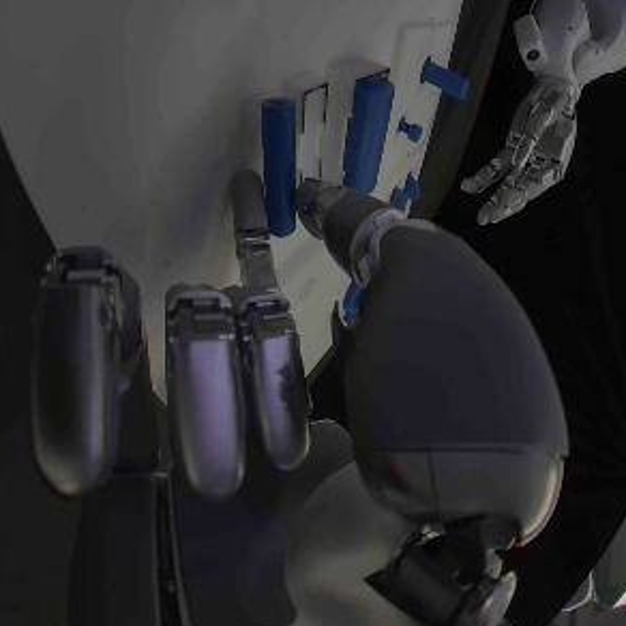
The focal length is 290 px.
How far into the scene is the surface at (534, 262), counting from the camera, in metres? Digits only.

0.63

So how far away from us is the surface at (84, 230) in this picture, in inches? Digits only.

3

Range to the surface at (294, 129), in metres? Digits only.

0.11

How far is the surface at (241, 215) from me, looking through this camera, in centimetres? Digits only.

12

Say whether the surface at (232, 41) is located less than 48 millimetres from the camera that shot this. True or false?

false

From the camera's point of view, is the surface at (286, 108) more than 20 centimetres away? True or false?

false

